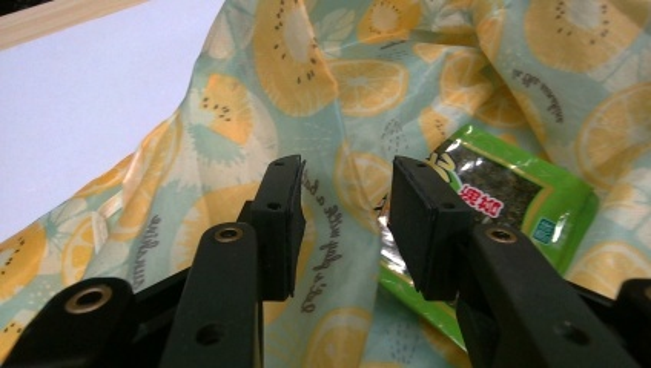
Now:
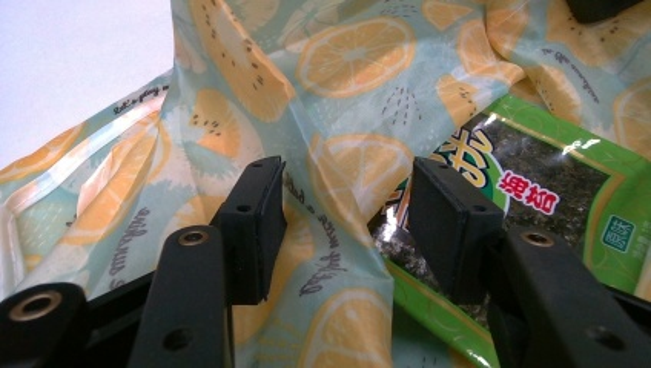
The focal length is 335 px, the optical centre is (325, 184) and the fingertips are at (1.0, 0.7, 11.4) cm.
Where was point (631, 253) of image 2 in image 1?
[551, 245]
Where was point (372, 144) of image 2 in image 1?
[370, 165]
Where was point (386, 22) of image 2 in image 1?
[381, 62]
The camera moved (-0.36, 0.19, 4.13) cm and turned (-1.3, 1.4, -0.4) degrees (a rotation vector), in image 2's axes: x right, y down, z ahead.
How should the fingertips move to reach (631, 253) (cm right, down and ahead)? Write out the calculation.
Same point in image 1: (551, 245)
Lens distortion: small
With the camera's turn undone = (551, 245) rotated by (1.3, -1.4, 0.4) degrees = (538, 238)
Parallax in x = 538 - 631 = -93 px
Pixels from centre = 538 - 325 = 213 px
Depth = (focal length * move right - pixels from centre * move ahead) / parallax = (335 * (-0.36) - 213 * 4.13) / (-93) = (-120.6 - 879.69) / (-93) = -1000.29 / (-93) = 10.8 cm
Right of the camera: about 10.0 cm
Down from the camera: about 2.3 cm
From the fingertips = (right, down, depth) - fingertips = (10.0, 2.3, 10.8) - (1.0, 0.7, 11.4) = (9.0, 1.6, -0.6) cm
Between the fingers? no
